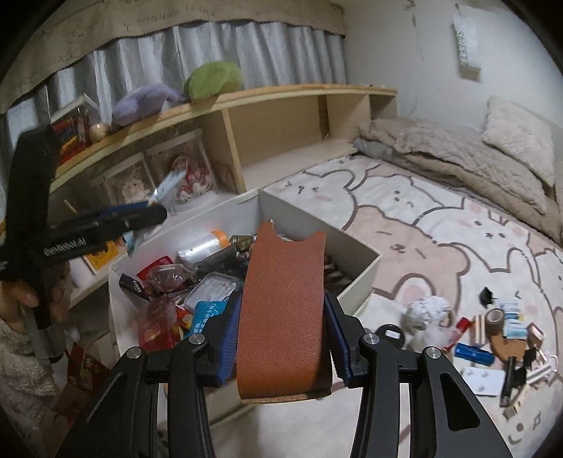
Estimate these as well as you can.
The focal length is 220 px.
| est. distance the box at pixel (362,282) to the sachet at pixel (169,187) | 22.1 centimeters. |
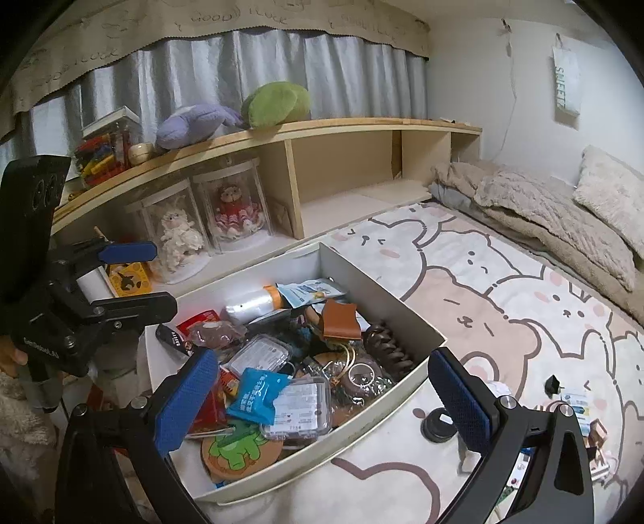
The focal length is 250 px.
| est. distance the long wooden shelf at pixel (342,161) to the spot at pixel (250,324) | 77.4 centimeters. |
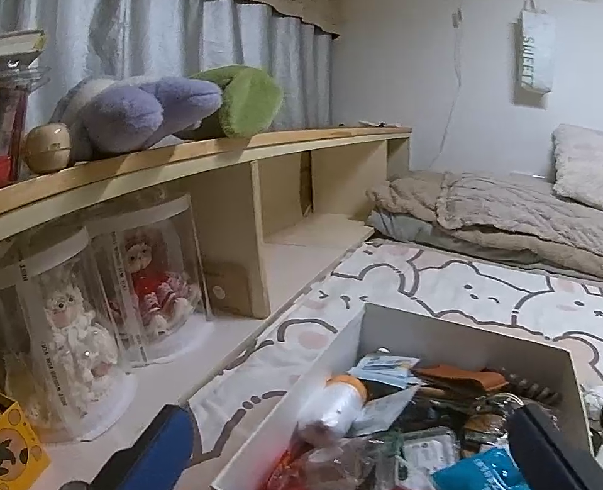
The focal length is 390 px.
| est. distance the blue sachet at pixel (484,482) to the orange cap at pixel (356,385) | 16.8 centimeters. |
